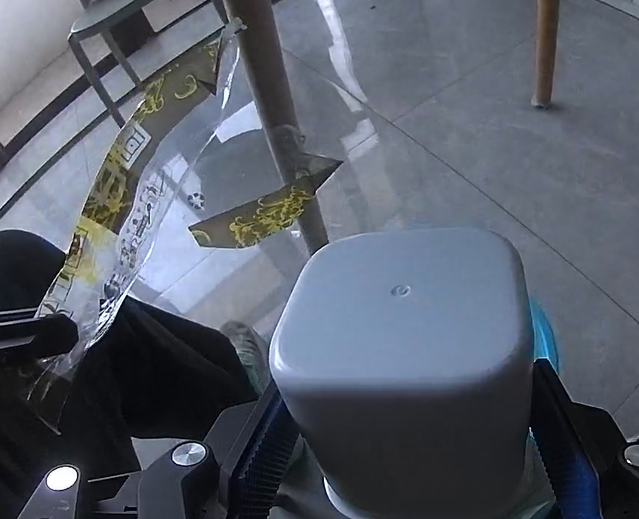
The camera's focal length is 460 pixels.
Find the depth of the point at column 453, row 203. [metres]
0.898 m
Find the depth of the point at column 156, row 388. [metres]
0.487 m
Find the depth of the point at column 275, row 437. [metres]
0.097 m
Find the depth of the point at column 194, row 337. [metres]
0.597 m
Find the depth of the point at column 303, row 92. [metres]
1.281 m
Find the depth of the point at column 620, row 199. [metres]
0.768 m
